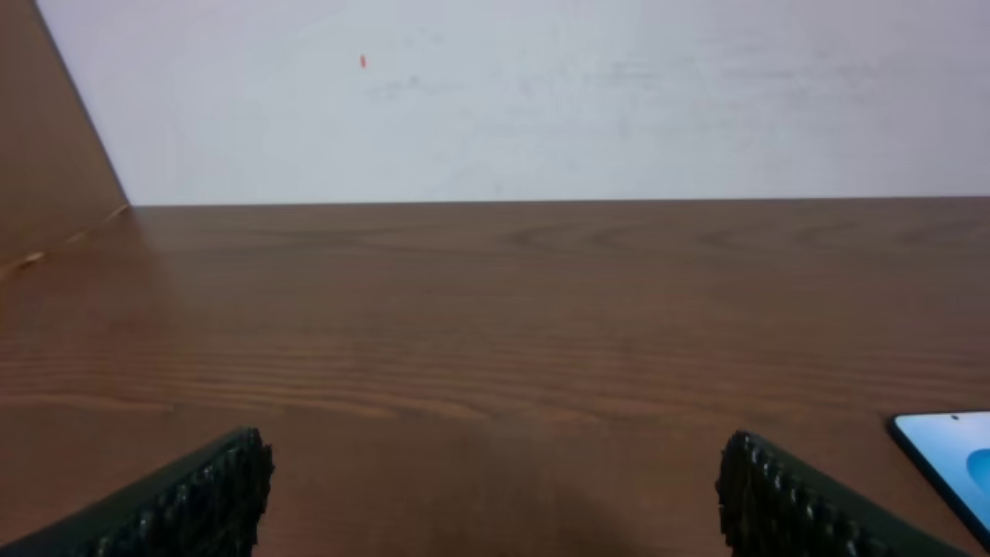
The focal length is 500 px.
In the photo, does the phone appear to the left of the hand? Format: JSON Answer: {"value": false}
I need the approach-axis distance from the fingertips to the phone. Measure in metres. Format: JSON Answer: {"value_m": 0.142}
